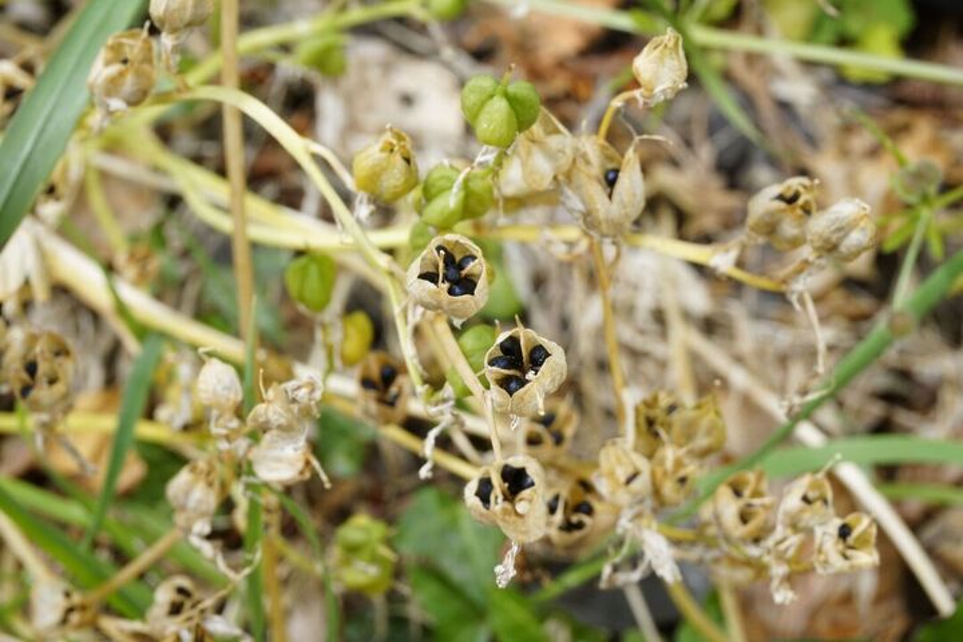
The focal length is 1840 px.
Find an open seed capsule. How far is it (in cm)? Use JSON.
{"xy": [523, 372], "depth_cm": 16.9}
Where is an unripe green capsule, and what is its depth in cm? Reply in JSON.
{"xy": [310, 280], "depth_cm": 20.3}
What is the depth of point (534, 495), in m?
0.168
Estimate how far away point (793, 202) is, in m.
0.193
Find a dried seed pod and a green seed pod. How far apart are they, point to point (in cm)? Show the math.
Dried seed pod: pixel (605, 187), depth ≈ 18.6 cm
Green seed pod: pixel (499, 109), depth ≈ 17.5 cm
Offset in the image plane ≈ 1.3 cm
Depth offset = 18.6 − 17.5 = 1.1 cm
Total distance = √(offset in the image plane² + depth offset²) = √(1.3² + 1.1²) = 1.7 cm
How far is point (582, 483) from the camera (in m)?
0.205
